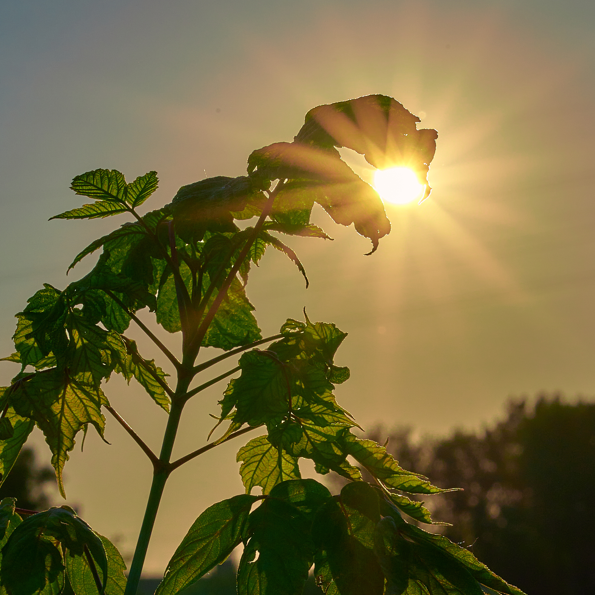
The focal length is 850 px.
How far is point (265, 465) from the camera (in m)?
0.463
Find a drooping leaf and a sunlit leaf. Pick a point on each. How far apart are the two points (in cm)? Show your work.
Drooping leaf: at (372, 132), depth ≈ 41.4 cm
Sunlit leaf: at (93, 211), depth ≈ 50.5 cm
Offset across the image ≈ 16.0 cm
Depth offset = 50.5 − 41.4 = 9.1 cm
Total distance = √(offset across the image² + depth offset²) = √(16.0² + 9.1²) = 18.4 cm
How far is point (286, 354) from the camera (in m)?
0.440
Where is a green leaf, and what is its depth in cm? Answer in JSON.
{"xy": [60, 411], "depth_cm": 45.0}
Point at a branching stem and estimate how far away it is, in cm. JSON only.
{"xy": [234, 352], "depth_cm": 45.0}
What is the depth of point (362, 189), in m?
0.409
